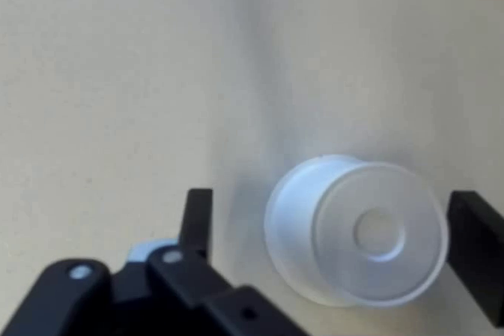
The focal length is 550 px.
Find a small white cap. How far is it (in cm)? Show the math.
Position in the image: (355, 222)
Edges: (356, 159), (356, 304)
Span in pixels = 304 − 159 = 145 px
True span ≈ 3.8 cm
Distance from the camera = focal length × true span / span in pixels = 550 × 3.8 / 145 = 14.4 cm
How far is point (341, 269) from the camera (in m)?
0.142
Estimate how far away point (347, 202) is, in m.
0.144
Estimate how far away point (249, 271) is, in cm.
18.7
